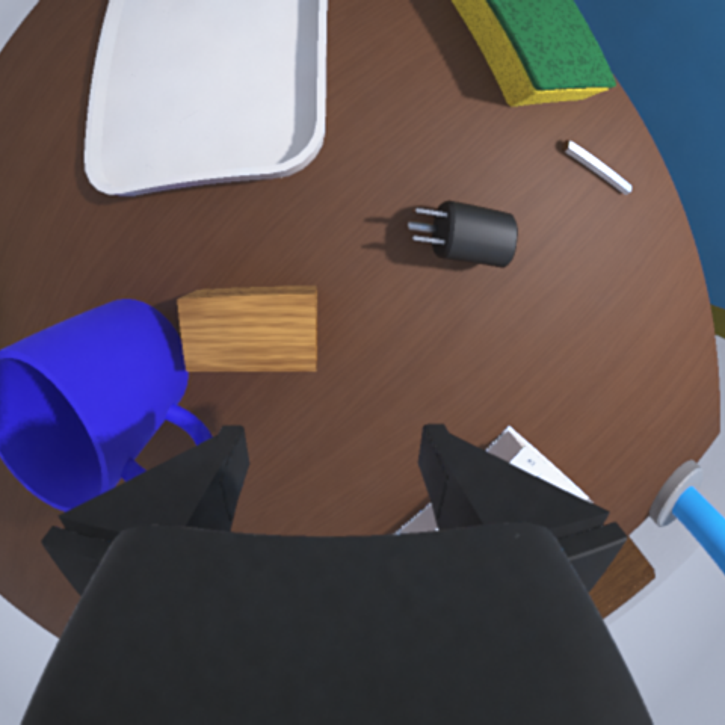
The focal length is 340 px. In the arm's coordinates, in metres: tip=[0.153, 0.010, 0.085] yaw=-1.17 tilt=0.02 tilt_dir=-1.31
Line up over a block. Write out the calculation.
Block: at (249, 330)
Where the gripper would land: (330, 352)
Offset right in the image ~ -0.036 m
Offset up in the image ~ 0.021 m
Image right, in the arm's axes = (cos(yaw), sin(yaw)) = (cos(-1.17), sin(-1.17)) = (0.390, -0.921)
Image up, in the arm's axes = (-sin(yaw), cos(yaw)) = (0.921, 0.390)
Move = offset right * image right + offset up * image up = -0.036 * (0.390, -0.921) + 0.021 * (0.921, 0.390) = (0.005, 0.041) m
Target = tip + move = (0.153, 0.010) + (0.005, 0.041) = (0.158, 0.051) m
Distance to move = sqrt(0.005**2 + 0.041**2) = 0.041 m
Lined up already (within 0.02 m)? 0.041 >= 0.02, so no
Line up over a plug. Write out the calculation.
Plug: at (470, 233)
Where the gripper would land: (330, 352)
Offset right in the image ~ 0.062 m
Offset up in the image ~ 0.065 m
Image right, in the arm's axes = (cos(yaw), sin(yaw)) = (cos(-1.17), sin(-1.17)) = (0.390, -0.921)
Image up, in the arm's axes = (-sin(yaw), cos(yaw)) = (0.921, 0.390)
Move = offset right * image right + offset up * image up = 0.062 * (0.390, -0.921) + 0.065 * (0.921, 0.390) = (0.084, -0.032) m
Target = tip + move = (0.153, 0.010) + (0.084, -0.032) = (0.237, -0.022) m
Distance to move = sqrt(0.084**2 + (-0.032)**2) = 0.090 m
Lined up already (within 0.02 m)? 0.090 >= 0.02, so no
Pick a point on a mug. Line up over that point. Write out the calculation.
Mug: at (104, 385)
Where the gripper would land: (330, 352)
Offset right in the image ~ -0.086 m
Offset up in the image ~ 0.013 m, ignoring height (the point only appears below the landing spot because of the viewpoint)
Image right, in the arm's axes = (cos(yaw), sin(yaw)) = (cos(-1.17), sin(-1.17)) = (0.390, -0.921)
Image up, in the arm's axes = (-sin(yaw), cos(yaw)) = (0.921, 0.390)
Move = offset right * image right + offset up * image up = -0.086 * (0.390, -0.921) + 0.013 * (0.921, 0.390) = (-0.022, 0.084) m
Target = tip + move = (0.153, 0.010) + (-0.022, 0.084) = (0.131, 0.094) m
Distance to move = sqrt((-0.022)**2 + 0.084**2) = 0.087 m
Lined up already (within 0.02 m)? 0.087 >= 0.02, so no
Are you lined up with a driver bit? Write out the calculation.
Driver bit: at (595, 166)
Where the gripper would land: (330, 352)
Offset right in the image ~ 0.159 m
Offset up in the image ~ 0.118 m
Image right, in the arm's axes = (cos(yaw), sin(yaw)) = (cos(-1.17), sin(-1.17)) = (0.390, -0.921)
Image up, in the arm's axes = (-sin(yaw), cos(yaw)) = (0.921, 0.390)
Move = offset right * image right + offset up * image up = 0.159 * (0.390, -0.921) + 0.118 * (0.921, 0.390) = (0.171, -0.100) m
Target = tip + move = (0.153, 0.010) + (0.171, -0.100) = (0.324, -0.090) m
Distance to move = sqrt(0.171**2 + (-0.100)**2) = 0.198 m
Lined up (within 0.02 m)? 0.198 >= 0.02, so no
